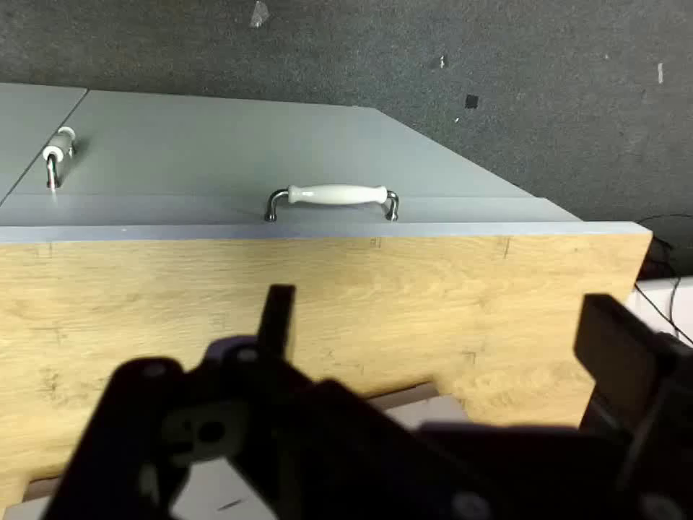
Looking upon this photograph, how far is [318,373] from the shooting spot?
17.28 inches

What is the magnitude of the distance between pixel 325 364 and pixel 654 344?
1.082 feet

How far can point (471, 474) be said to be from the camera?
0.077m

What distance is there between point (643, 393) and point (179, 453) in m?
0.109

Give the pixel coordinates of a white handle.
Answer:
(338, 193)

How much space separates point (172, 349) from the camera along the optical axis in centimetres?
38.6

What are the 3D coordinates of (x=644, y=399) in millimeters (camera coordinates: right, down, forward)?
(71, 34, 130)

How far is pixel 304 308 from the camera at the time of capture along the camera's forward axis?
0.408 metres

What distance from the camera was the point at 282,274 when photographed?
39.0cm

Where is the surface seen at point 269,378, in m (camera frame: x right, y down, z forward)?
(-0.016, 0.024, 0.107)

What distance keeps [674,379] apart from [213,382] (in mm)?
96

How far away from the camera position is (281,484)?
0.100m

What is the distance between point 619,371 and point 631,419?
12 mm

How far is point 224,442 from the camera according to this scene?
0.115m

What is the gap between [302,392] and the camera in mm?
97

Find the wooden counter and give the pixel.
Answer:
(41, 311)
